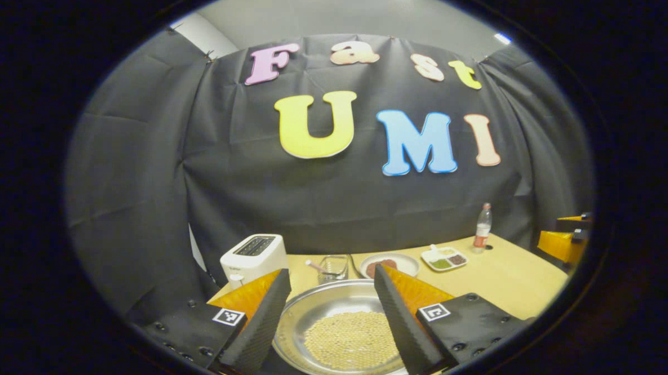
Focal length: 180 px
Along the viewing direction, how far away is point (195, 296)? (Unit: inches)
19.0 inches.
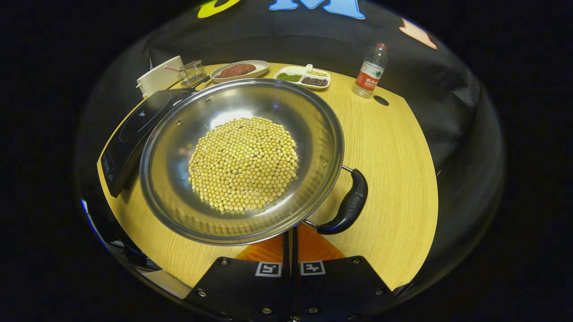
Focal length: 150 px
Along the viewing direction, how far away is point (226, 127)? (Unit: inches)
8.5 inches.
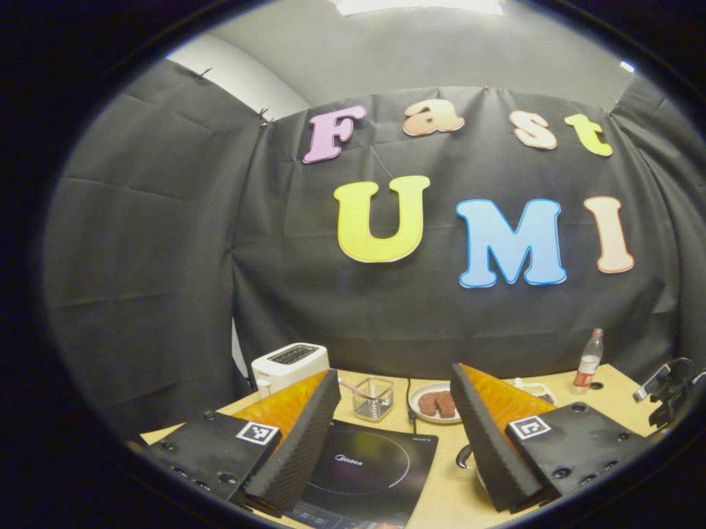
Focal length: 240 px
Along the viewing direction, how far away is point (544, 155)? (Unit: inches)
23.0 inches.
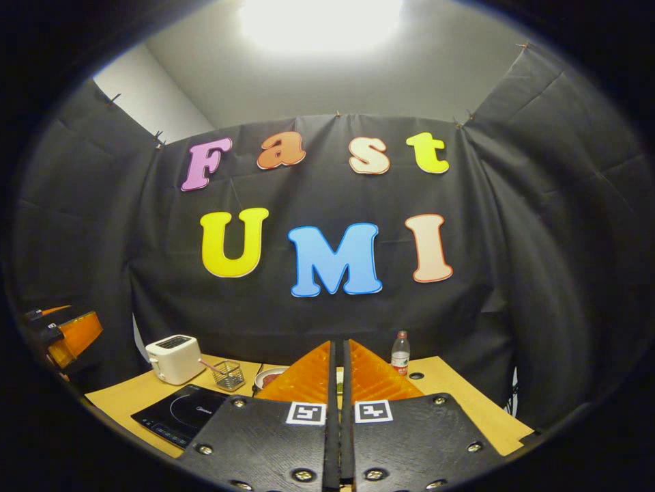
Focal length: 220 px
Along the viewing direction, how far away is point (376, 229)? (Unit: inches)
33.3 inches.
